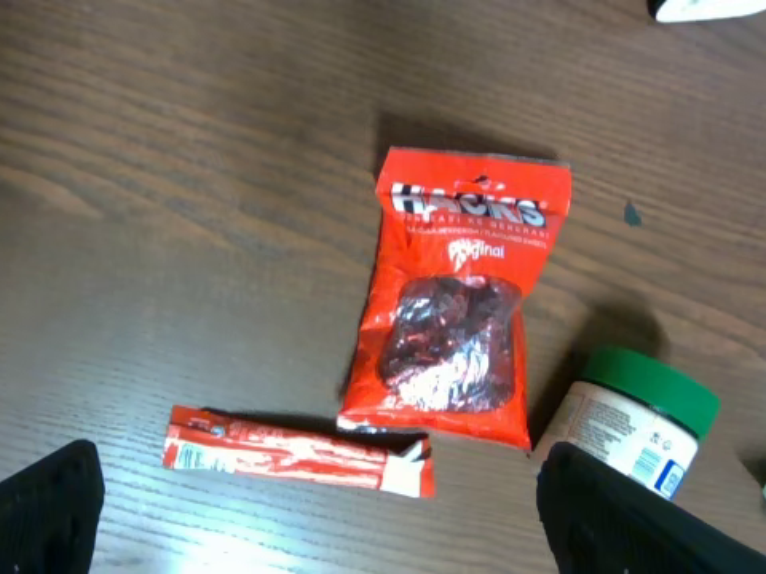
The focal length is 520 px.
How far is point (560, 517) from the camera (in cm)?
8.8
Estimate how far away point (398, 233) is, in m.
0.288
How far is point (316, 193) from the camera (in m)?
0.298
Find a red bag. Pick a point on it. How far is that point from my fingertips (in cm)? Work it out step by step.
Where the fingertips would meet: at (312, 470), depth ≈ 9.5 cm
Red bag: at (474, 206), depth ≈ 27.8 cm
Forward = object depth - fingertip depth = 27.8 - 9.5 = 18.3 cm
Right of the fingertips ≈ 8.5 cm
Down from the fingertips ≈ -7.7 cm
Total distance = sqrt(forward^2 + right^2 + down^2) = sqrt(18.3^2 + 8.5^2 + (-7.7)^2) = 21.6 cm
